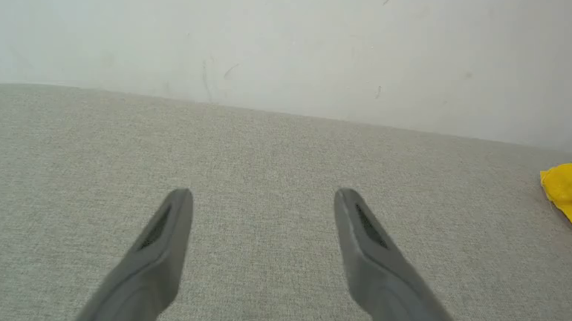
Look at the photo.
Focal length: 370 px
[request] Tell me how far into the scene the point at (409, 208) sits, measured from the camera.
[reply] 28 cm
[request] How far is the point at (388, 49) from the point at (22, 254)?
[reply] 49 cm
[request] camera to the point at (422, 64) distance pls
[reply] 54 cm
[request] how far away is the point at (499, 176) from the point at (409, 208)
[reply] 13 cm
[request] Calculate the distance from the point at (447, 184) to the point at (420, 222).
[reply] 7 cm
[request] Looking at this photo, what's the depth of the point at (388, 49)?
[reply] 52 cm
